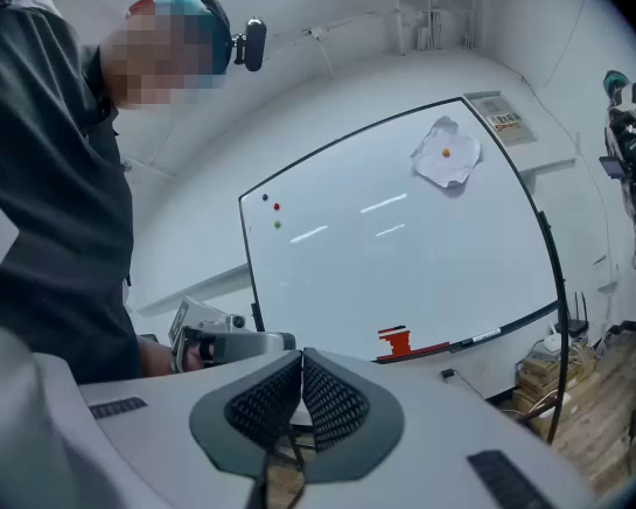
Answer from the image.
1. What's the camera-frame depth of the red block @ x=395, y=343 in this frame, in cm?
55.2 centimeters
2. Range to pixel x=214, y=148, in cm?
181.8 centimeters
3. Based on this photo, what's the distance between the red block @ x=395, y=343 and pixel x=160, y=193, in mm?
3466 millimeters
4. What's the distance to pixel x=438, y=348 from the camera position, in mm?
490 millimeters
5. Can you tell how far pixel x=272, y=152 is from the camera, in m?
1.466 meters
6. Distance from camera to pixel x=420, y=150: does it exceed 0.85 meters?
no
